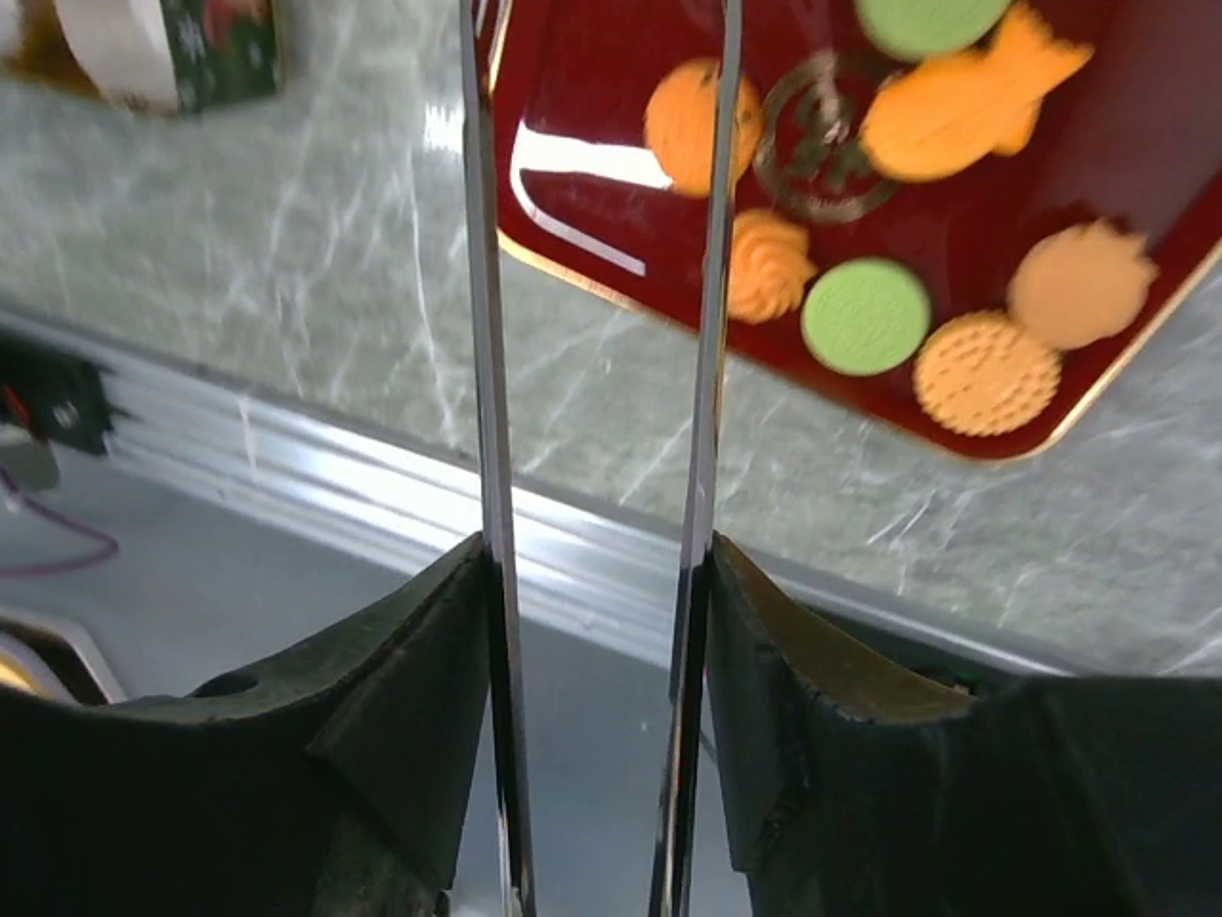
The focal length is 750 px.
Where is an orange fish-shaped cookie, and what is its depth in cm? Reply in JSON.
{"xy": [965, 106], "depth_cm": 22.7}
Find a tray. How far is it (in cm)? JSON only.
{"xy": [1127, 148], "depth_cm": 23.4}
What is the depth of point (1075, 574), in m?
0.32
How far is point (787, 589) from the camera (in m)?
0.37
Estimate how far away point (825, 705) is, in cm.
6.4
